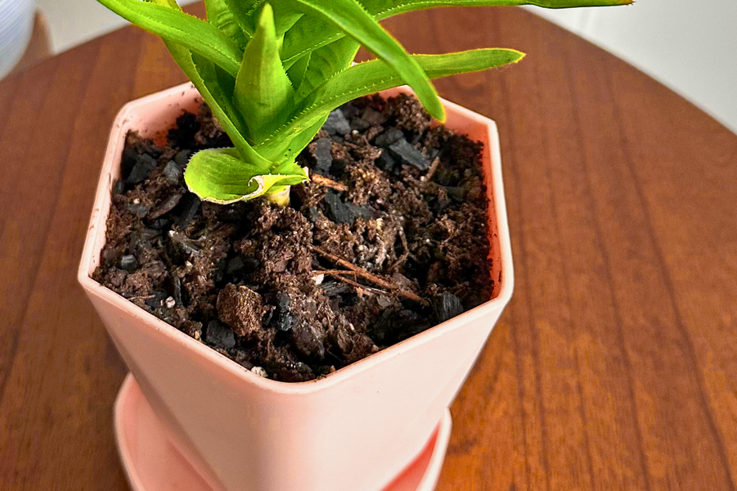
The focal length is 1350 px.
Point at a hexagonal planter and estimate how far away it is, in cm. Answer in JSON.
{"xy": [294, 421], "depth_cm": 36.8}
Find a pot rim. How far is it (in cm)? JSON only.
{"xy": [351, 367], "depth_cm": 36.1}
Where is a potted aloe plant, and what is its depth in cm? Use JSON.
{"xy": [278, 126], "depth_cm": 39.2}
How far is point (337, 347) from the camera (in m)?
0.381
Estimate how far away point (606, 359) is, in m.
0.498
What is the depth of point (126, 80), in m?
0.615
